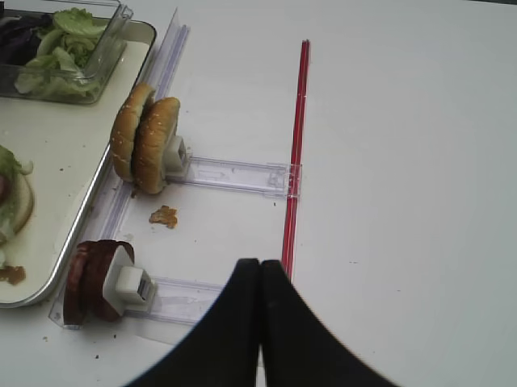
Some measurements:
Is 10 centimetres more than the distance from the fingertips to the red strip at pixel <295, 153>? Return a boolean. false
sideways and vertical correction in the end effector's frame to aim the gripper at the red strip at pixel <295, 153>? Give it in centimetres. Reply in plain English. Aligning the claw with the red strip at pixel <295, 153> in the gripper frame takes 3.2 centimetres right and 3.5 centimetres down.
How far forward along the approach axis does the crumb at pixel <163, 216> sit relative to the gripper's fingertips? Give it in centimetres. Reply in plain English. The approach-axis offset between the TCP and the crumb at pixel <163, 216> is 16.6 centimetres.
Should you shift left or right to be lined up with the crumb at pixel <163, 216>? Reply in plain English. The lateral correction needed for the crumb at pixel <163, 216> is to the left.
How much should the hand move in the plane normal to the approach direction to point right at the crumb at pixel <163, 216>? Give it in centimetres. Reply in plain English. In the gripper frame, pointing the fingers straight at the crumb at pixel <163, 216> calls for a shift of 7.3 centimetres left and 6.7 centimetres down.
